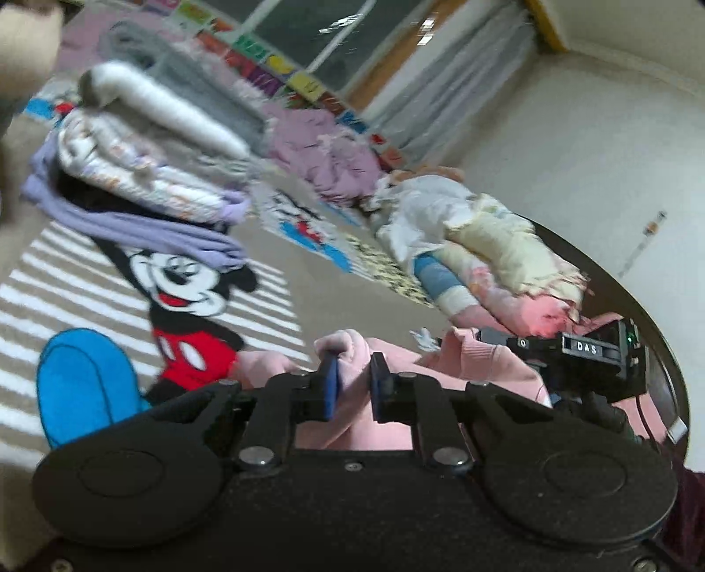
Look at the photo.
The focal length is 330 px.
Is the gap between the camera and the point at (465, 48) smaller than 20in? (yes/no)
No
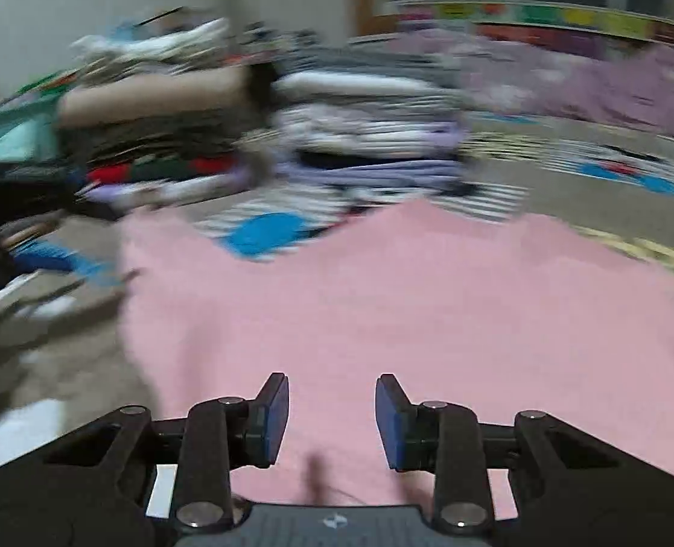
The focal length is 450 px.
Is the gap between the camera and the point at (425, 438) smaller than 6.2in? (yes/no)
Yes
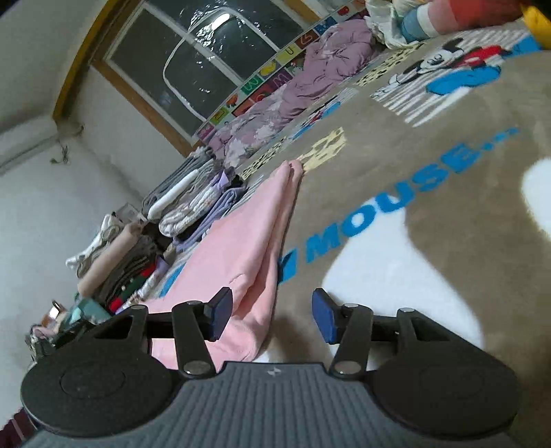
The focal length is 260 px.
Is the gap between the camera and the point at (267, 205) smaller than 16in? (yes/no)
Yes
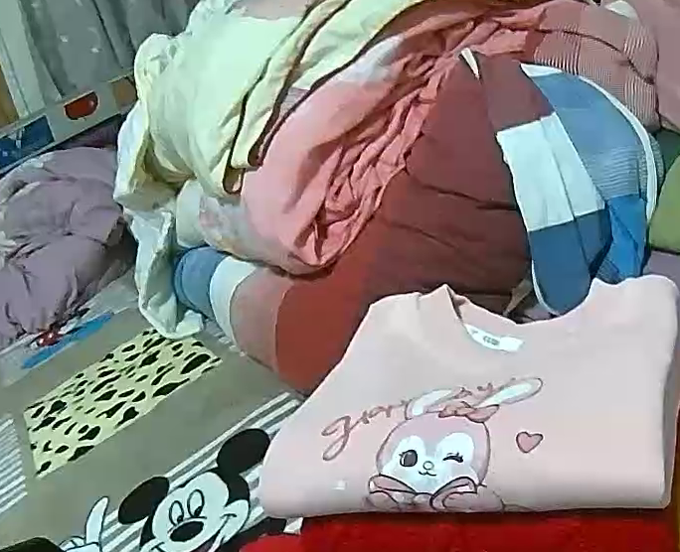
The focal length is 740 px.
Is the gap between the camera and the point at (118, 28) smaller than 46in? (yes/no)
No
